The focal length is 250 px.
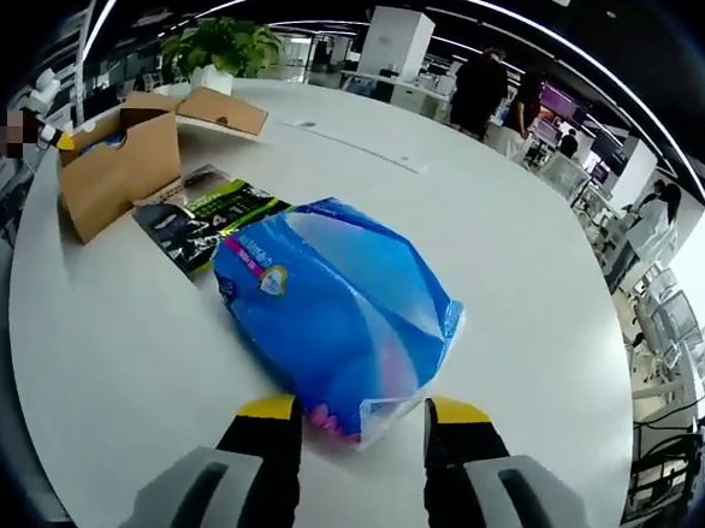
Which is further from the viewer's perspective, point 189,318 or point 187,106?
point 187,106

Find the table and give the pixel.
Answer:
(124, 366)

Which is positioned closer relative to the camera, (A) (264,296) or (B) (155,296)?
(A) (264,296)

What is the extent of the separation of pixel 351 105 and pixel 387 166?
1.607ft

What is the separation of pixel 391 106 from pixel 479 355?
3.206ft

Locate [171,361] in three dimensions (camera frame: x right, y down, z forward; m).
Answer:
(-0.113, 0.058, 0.119)

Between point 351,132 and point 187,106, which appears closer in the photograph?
point 187,106

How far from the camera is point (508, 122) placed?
192.0cm

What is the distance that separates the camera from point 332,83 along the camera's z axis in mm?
4694

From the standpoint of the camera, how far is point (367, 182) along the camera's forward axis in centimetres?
31.5

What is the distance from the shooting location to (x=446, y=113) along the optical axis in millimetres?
2420

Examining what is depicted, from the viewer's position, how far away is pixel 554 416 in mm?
130

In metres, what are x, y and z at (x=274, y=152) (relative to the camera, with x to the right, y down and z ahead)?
(-0.115, -0.166, 0.338)

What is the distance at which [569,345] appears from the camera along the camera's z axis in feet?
0.614

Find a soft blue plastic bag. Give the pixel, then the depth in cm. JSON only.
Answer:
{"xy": [330, 304], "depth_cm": 10.0}

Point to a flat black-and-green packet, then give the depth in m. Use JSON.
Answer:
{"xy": [203, 215], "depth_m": 0.211}

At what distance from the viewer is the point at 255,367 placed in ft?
0.436

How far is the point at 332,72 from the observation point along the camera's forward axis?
4.589m

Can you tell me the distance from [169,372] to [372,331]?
12.7 cm

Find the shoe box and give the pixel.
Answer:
(120,167)

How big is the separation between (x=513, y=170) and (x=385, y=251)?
29.69 inches
